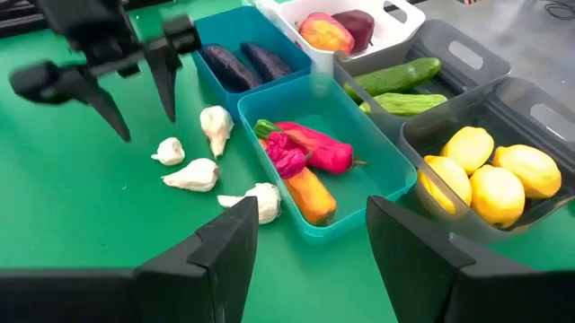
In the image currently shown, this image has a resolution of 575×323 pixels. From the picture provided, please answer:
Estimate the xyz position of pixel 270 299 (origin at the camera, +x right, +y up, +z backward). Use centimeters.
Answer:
(-1.5, -13.2, -27.8)

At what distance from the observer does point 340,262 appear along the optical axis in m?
0.299

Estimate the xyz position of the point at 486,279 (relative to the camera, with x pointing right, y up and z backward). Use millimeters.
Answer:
(37, -22, -53)

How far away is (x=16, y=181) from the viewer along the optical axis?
0.354 m

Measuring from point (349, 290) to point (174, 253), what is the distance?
0.256 meters

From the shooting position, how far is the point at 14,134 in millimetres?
399

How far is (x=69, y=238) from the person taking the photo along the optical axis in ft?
1.025

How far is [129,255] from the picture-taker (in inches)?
11.88

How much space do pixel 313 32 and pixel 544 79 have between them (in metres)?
1.922

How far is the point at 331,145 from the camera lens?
0.341 meters

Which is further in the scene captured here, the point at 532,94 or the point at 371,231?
the point at 532,94

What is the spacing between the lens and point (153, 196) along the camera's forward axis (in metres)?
0.342

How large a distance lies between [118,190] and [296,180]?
0.215 metres

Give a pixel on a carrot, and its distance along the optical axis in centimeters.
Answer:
[312,196], 30.5 centimeters

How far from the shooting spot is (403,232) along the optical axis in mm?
81

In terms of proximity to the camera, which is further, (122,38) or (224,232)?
(122,38)

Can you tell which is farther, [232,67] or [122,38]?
[232,67]
